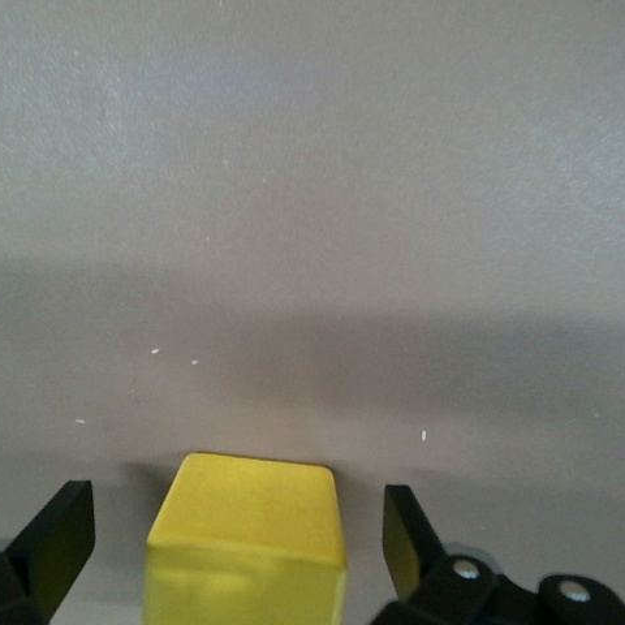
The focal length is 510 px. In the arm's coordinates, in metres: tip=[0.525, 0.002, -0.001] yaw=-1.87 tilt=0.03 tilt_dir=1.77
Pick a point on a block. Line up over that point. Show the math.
Block: pixel (248, 533)
Where the gripper would land: (243, 497)
Offset right in the image ≈ 0.005 m
Offset up in the image ≈ 0.013 m, ignoring height (the point only appears below the landing spot because of the viewpoint)
Image right, in the arm's axes = (cos(yaw), sin(yaw)) = (cos(-1.87), sin(-1.87)) = (-0.295, -0.956)
Image up, in the arm's axes = (-sin(yaw), cos(yaw)) = (0.956, -0.295)
Move = offset right × image right + offset up × image up = 0.005 × (-0.295, -0.956) + 0.013 × (0.956, -0.295) = (0.011, -0.009) m
Goal = tip + move = (0.525, 0.002) + (0.011, -0.009) = (0.536, -0.007) m
Length of the move = √(0.011² + (-0.009)²) = 0.014 m
Lined up before moving (within 0.02 m)? 0.014 < 0.02, so yes
